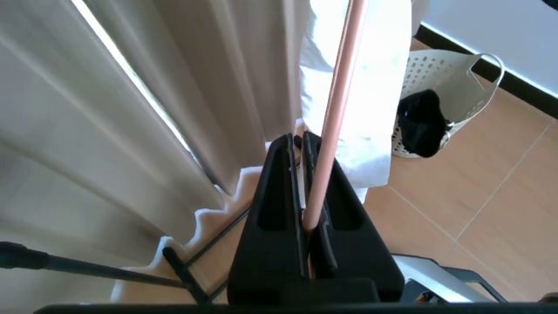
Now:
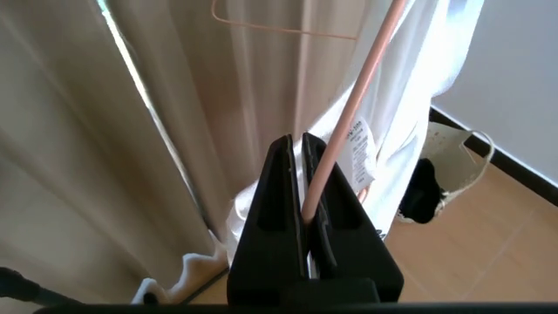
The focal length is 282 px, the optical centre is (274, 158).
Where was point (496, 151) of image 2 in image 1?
[506, 74]
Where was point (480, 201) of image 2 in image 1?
[488, 129]
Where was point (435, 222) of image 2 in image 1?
[440, 154]
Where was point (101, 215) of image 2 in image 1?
[102, 182]
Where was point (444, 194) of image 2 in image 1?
[449, 125]
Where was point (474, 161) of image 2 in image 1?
[483, 87]
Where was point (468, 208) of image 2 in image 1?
[475, 136]
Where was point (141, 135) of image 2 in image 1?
[123, 97]
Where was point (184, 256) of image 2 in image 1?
[195, 213]
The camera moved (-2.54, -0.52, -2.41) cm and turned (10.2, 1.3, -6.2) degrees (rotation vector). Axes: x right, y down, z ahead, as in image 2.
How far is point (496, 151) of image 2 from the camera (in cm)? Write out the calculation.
Match in image 1: (506, 74)
Lens distortion: small
With the camera's turn undone = (506, 74) rotated by (-10.2, -1.3, 6.2) degrees = (494, 151)
Disparity in x = 494 - 496 = -2 px, too small to triangulate
Estimated depth ≈ 141.9 cm
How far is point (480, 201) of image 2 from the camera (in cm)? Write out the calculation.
Match in image 1: (488, 129)
Lens distortion: small
With the camera's turn undone = (488, 129) rotated by (-10.2, -1.3, 6.2) degrees = (478, 202)
Disparity in x = 478 - 480 = -2 px, too small to triangulate
Estimated depth ≈ 133.5 cm
